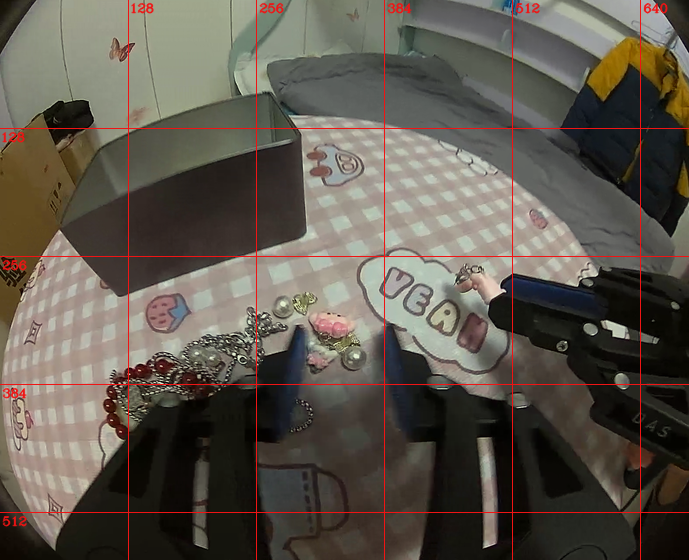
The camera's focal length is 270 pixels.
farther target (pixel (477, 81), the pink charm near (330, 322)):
pixel (477, 81)
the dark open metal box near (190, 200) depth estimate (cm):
11.0
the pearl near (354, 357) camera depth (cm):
12.6
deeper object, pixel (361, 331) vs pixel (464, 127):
pixel (464, 127)
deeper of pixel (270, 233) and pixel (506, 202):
pixel (506, 202)
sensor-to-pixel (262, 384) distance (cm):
8.0
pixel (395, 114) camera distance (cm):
74.3
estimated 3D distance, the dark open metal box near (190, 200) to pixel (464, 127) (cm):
90.0
